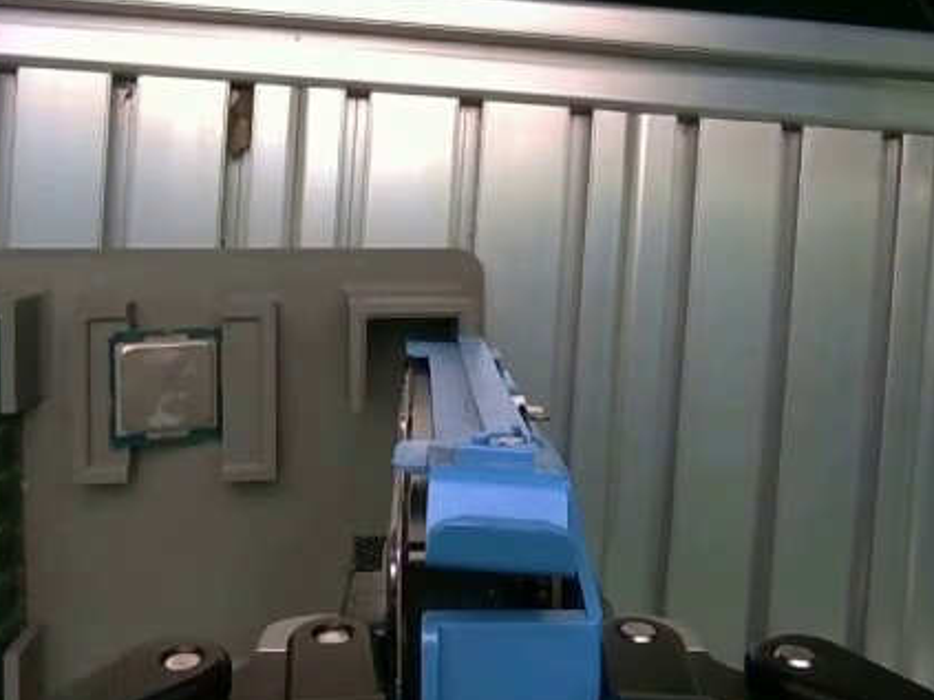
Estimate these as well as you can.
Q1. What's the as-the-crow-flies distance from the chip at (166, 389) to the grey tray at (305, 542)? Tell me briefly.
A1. Around 7.0 cm, point to point.

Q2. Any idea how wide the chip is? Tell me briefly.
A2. Looks like 3.4 cm.

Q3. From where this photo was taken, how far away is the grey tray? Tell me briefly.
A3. Depth: 29.5 cm.

